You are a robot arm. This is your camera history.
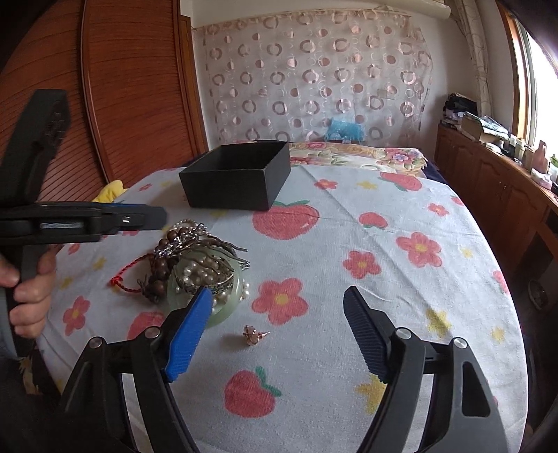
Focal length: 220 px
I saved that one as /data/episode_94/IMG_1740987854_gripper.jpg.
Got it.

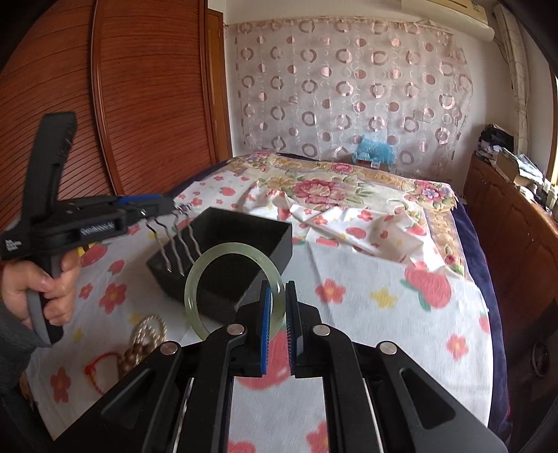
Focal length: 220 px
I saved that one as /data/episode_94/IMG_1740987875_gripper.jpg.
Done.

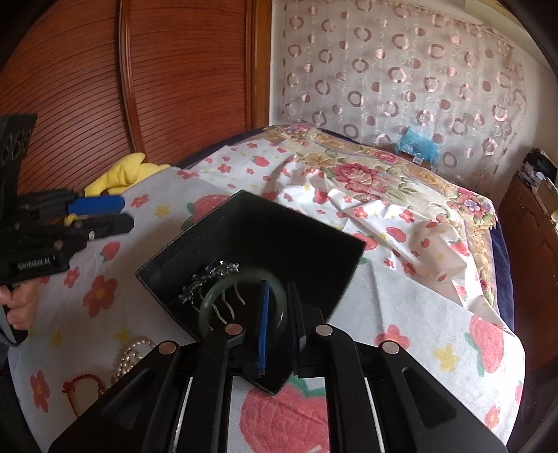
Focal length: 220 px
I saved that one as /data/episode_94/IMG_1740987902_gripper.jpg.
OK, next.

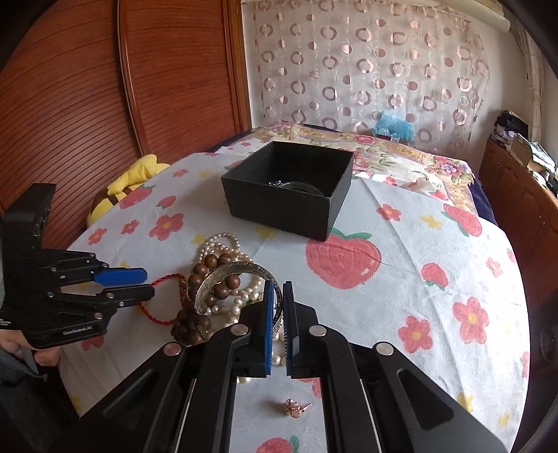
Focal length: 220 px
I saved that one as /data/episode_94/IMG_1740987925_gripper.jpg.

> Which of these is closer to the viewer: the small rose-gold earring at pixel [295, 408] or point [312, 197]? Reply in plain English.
Between the small rose-gold earring at pixel [295, 408] and point [312, 197], the lens is nearest to the small rose-gold earring at pixel [295, 408].
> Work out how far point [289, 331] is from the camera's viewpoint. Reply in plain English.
From the viewpoint of this photo, point [289, 331] is 8.2 cm away.
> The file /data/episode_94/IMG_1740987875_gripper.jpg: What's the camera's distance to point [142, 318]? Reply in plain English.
The depth of point [142, 318] is 21.1 cm.
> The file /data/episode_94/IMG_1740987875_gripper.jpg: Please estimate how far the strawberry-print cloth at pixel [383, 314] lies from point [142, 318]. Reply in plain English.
The segment joining the strawberry-print cloth at pixel [383, 314] and point [142, 318] has a length of 28.7 cm.
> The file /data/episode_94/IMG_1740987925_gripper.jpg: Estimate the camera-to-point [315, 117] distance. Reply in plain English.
From where the picture was taken, point [315, 117] is about 190.2 cm away.
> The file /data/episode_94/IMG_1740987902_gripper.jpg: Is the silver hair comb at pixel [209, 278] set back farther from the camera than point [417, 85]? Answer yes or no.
no
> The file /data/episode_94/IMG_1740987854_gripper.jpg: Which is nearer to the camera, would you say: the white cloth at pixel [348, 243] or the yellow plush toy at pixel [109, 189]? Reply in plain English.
Comparing the white cloth at pixel [348, 243] with the yellow plush toy at pixel [109, 189], the nearer to the camera is the white cloth.
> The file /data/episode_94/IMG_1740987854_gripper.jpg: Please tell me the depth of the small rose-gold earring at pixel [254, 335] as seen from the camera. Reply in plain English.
The distance from the camera to the small rose-gold earring at pixel [254, 335] is 13.5 cm.
